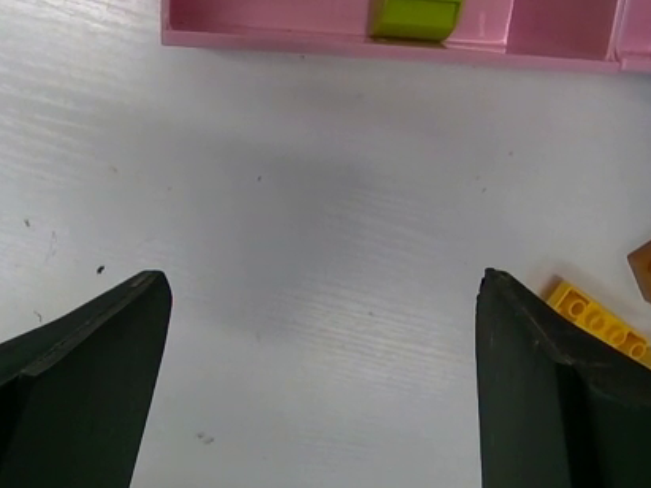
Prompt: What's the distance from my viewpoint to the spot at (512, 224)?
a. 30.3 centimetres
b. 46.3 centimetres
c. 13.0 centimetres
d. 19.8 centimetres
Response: a

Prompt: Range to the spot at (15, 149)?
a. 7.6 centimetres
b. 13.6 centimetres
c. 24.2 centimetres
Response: c

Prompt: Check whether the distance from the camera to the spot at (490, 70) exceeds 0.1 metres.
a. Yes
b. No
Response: a

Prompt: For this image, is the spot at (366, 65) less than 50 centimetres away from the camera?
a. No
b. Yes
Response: b

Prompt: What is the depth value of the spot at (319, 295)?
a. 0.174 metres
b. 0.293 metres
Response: b

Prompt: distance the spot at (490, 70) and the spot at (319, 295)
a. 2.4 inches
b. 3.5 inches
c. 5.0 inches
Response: c

